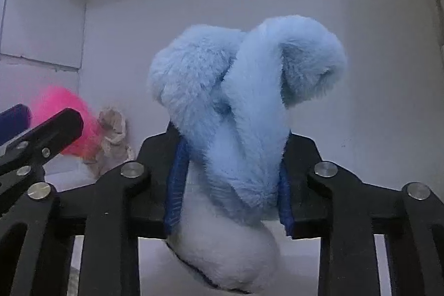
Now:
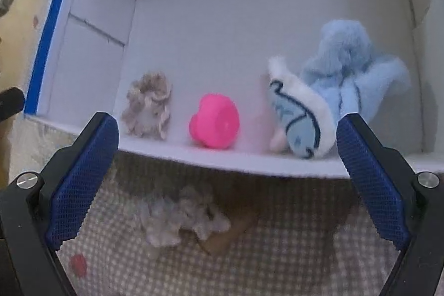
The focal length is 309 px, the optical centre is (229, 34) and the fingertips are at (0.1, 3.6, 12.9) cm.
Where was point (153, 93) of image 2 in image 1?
[108, 134]
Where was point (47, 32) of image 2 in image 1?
out of view
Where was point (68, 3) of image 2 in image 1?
out of view
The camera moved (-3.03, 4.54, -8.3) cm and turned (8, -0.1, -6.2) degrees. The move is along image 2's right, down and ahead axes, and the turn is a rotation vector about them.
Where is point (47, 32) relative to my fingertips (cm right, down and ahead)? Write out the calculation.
Same point in image 1: out of view, so can't triangulate
Depth by eye: about 26.2 cm
Right of the camera: about -17.7 cm
Down from the camera: about -0.2 cm
From the fingertips = (right, down, depth) - fingertips = (-17.7, -0.2, 26.2) - (0.1, 3.6, 12.9) = (-17.8, -3.8, 13.3) cm
Would the fingertips close on that exact spot? no
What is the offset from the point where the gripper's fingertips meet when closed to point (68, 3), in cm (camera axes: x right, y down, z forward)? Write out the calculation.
Same point in image 1: out of view, so can't triangulate
Depth by eye: about 28.7 cm
Right of the camera: about -16.6 cm
Down from the camera: about -3.2 cm
From the fingertips = (right, down, depth) - fingertips = (-16.6, -3.2, 28.7) - (0.1, 3.6, 12.9) = (-16.7, -6.8, 15.8) cm
Would the fingertips close on that exact spot? no
